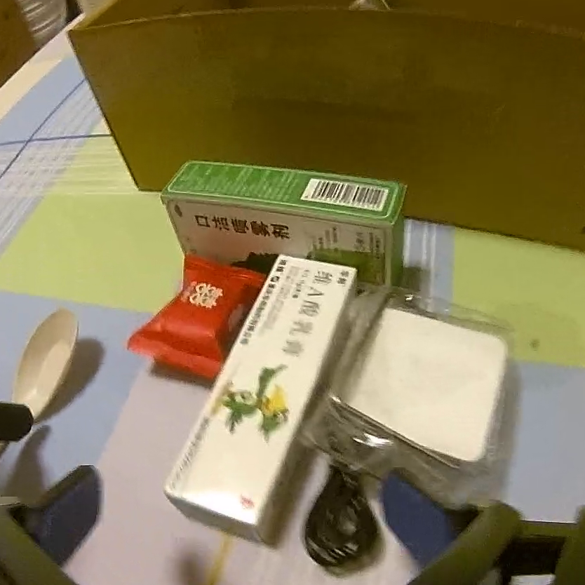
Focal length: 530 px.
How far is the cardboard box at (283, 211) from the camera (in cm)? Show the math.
Actual size ≈ 4.2 cm
Opposite edges: (280, 254), (288, 169)
Apparent size = √((288 - 280)² + (254 - 169)²) = 85 px
Distance from the camera = focal length · actual size / apparent size = 530 · 4.2 / 85 = 26.2 cm
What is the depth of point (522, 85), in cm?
18.5
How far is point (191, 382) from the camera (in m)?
0.25
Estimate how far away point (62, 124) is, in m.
0.44
